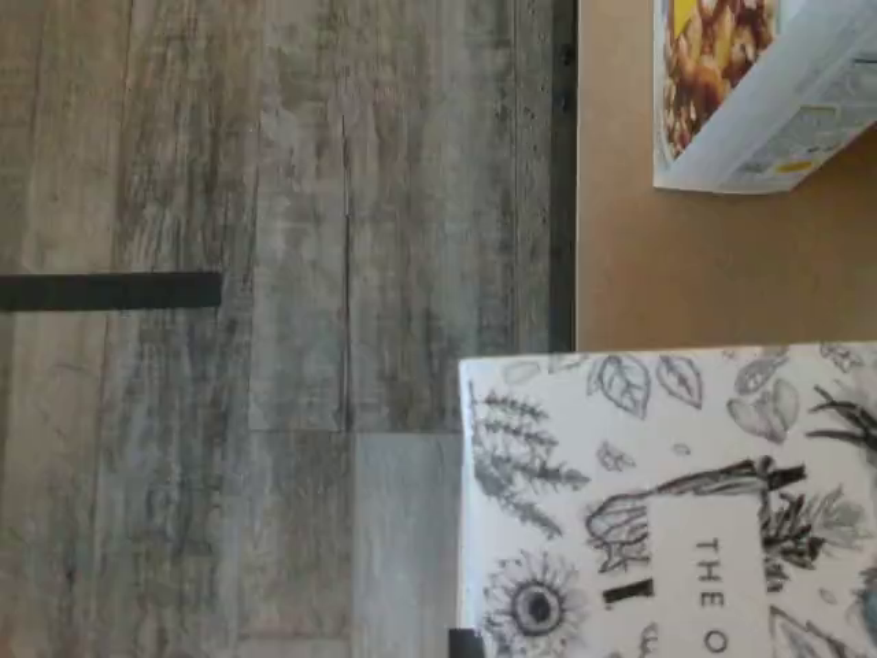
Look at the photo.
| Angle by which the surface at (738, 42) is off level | 88° |
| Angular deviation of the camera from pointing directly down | 10° |
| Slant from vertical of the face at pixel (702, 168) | 2° |
